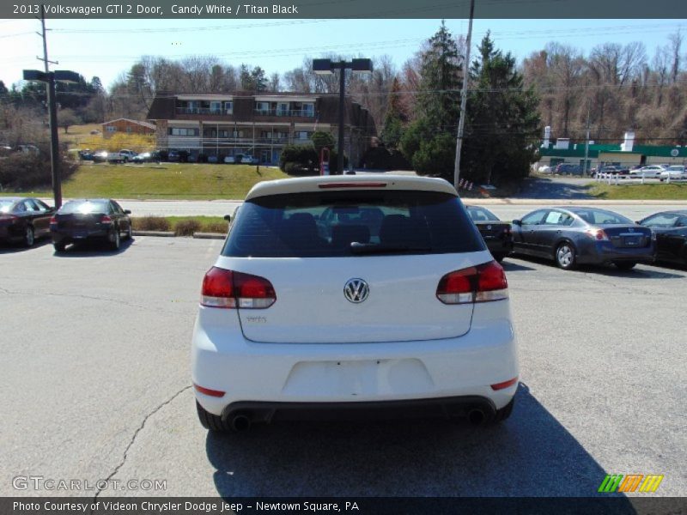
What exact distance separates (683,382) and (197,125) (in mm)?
77993

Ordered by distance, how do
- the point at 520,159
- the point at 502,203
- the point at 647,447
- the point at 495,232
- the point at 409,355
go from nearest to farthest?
the point at 409,355
the point at 647,447
the point at 495,232
the point at 502,203
the point at 520,159

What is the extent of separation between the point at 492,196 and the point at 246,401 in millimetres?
50626

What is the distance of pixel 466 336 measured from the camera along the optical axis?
3145 mm

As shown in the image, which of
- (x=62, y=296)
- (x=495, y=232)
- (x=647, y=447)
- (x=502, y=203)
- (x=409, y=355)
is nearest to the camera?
(x=409, y=355)

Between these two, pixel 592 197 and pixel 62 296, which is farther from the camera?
pixel 592 197

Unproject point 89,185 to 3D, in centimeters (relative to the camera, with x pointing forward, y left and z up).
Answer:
(5106, 2518, 712)

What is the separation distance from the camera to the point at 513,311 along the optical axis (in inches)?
310

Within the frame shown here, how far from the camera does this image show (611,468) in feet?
10.9

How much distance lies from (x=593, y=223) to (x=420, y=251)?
34.3ft

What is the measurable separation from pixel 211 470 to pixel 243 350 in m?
0.89

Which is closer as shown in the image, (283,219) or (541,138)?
(283,219)

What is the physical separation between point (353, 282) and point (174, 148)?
76.6 metres

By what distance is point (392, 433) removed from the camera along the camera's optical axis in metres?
3.82

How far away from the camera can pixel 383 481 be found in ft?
10.5

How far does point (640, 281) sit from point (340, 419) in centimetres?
1023

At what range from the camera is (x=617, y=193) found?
47.0 m

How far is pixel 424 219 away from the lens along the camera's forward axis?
11.1 feet

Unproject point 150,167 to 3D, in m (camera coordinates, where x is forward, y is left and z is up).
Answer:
(59.25, 22.20, 10.33)

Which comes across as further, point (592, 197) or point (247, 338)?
point (592, 197)

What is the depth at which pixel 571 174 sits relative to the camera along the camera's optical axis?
73875 millimetres

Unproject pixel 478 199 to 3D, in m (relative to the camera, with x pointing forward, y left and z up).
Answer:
(45.75, -12.03, 5.15)

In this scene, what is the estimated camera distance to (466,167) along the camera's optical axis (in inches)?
2143
